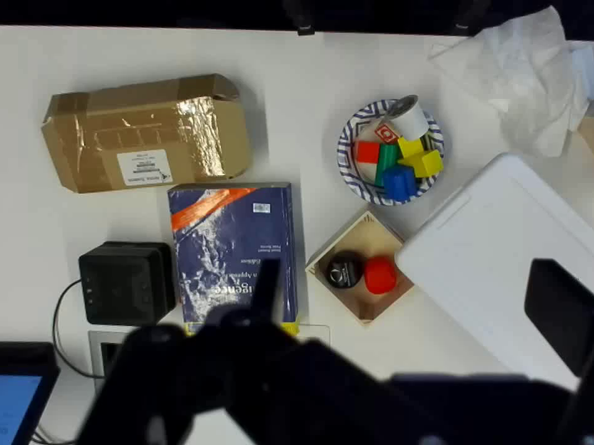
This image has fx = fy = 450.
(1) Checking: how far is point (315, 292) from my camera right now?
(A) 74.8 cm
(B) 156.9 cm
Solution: (A)
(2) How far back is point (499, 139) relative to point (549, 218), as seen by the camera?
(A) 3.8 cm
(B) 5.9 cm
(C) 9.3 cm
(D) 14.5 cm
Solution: (D)
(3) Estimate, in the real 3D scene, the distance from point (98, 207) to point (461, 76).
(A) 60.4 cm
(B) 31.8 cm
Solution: (A)
